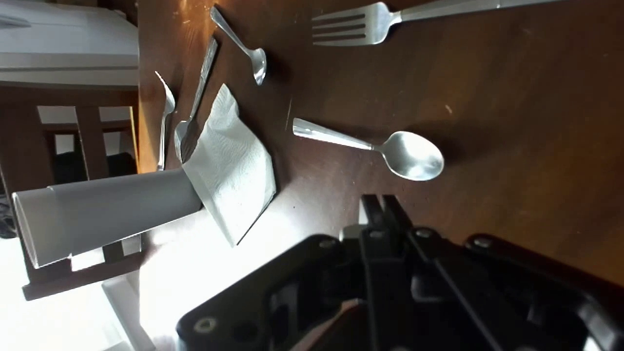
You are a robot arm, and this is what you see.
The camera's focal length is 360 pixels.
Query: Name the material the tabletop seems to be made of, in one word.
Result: Wood
Query: farther from camera: the white napkin at pixel (239,165) or the spot at (224,337)?
Result: That's the white napkin at pixel (239,165).
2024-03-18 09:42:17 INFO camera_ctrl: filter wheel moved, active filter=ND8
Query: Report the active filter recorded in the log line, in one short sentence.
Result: The active filter is ND8.
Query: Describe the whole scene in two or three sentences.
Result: A dark brown table is seen from above, with several pieces of silvery cutlery, a folded white napkin and a pale grey cup-like cylinder on it. A dark wooden chair stands beside the table, and bright light reflects off part of the surface. Black parts of a gripper show at the bottom of the view.
